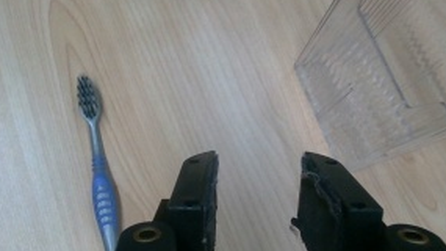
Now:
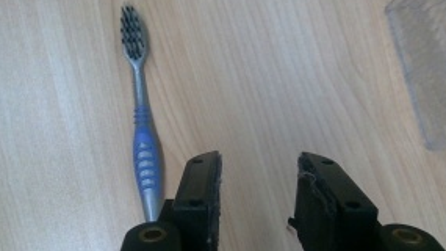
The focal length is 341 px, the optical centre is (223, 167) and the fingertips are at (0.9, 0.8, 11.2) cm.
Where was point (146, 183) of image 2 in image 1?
[105, 220]
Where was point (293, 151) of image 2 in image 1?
[231, 184]
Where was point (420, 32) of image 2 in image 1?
[321, 80]
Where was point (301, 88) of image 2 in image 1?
[233, 132]
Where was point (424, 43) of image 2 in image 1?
[328, 89]
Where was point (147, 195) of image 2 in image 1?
[106, 230]
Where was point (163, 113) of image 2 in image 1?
[117, 161]
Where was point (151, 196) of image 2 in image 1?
[109, 231]
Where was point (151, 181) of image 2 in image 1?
[109, 218]
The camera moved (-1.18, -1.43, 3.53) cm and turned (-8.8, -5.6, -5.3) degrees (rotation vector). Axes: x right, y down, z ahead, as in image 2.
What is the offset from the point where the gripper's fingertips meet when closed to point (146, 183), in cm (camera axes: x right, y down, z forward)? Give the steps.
Match in image 1: (105, 220)
Lens distortion: small
Corrected for the turn = (105, 220) rotated by (8.8, 5.6, 5.3) degrees = (140, 157)
Shift in y = 157 − 183 = -26 px
Pixels from centre = 157 − 167 = -10 px
Depth = (focal length × move down − pixels from centre × move ahead) / shift = (341 × (-1.43) − (-10) × 3.53) / (-26) = (-487.63 − (-35.3)) / (-26) = -452.33 / (-26) = 17.4 cm
Right of the camera = (x − centre x) × depth / focal length = (146 − 223) × 17.4 / 341 = -3.9 cm
Down from the camera = (y − centre y) × depth / focal length = (183 − 167) × 17.4 / 341 = 0.8 cm
From the fingertips = (right, down, depth) − fingertips = (-3.9, 0.8, 17.4) − (0.9, 0.8, 11.2) = (-4.8, 0.0, 6.2) cm
Between the fingers? no
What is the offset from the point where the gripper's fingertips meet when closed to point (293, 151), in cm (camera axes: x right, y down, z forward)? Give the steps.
Match in image 1: (231, 184)
Lens distortion: small
Corrected for the turn = (231, 184) rotated by (8.8, 5.6, 5.3) degrees = (265, 134)
Shift in x = 265 − 293 = -28 px
Pixels from centre = 265 − 223 = 42 px
Depth = (focal length × move right − pixels from centre × move ahead) / shift = (341 × (-1.18) − 42 × 3.53) / (-28) = (-402.38 − 148.26) / (-28) = -550.64 / (-28) = 19.7 cm
Right of the camera = (x − centre x) × depth / focal length = (293 − 223) × 19.7 / 341 = 4.0 cm
Down from the camera = (y − centre y) × depth / focal length = (151 − 167) × 19.7 / 341 = -0.9 cm
From the fingertips = (right, down, depth) − fingertips = (4.0, -0.9, 19.7) − (0.9, 0.8, 11.2) = (3.1, -1.7, 8.5) cm
Between the fingers? no
